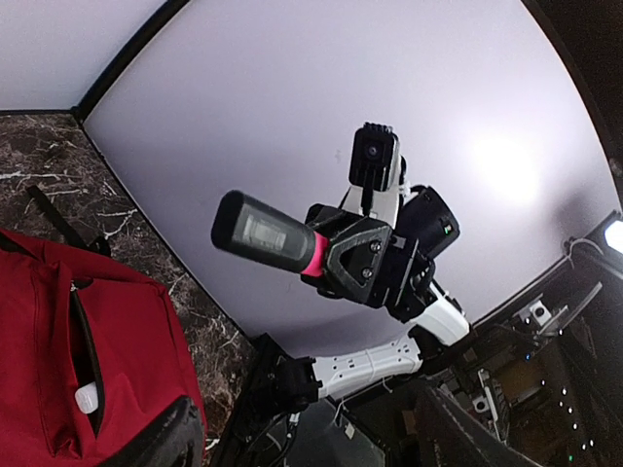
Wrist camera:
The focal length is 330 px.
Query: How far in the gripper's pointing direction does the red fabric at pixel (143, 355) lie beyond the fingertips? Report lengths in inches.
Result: 7.7 inches
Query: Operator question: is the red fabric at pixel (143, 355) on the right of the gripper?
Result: Nope
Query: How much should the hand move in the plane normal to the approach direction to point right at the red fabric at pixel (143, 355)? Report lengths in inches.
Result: 7.5 inches left and 7.2 inches down
